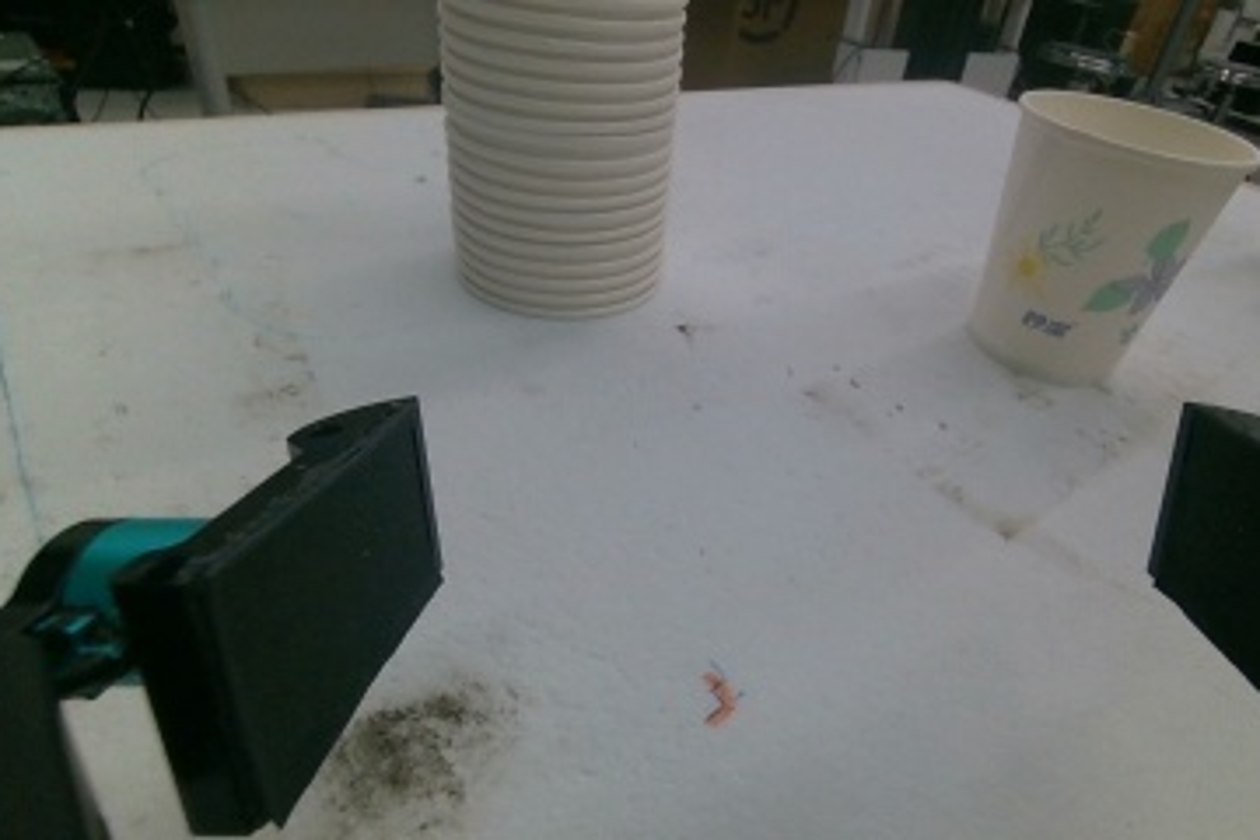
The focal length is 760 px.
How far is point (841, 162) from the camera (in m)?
0.437
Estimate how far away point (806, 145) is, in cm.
45.7
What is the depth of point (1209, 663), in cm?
17.0
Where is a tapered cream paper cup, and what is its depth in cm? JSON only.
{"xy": [1107, 239], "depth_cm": 23.2}
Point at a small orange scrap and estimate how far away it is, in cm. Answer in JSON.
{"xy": [719, 698], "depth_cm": 14.5}
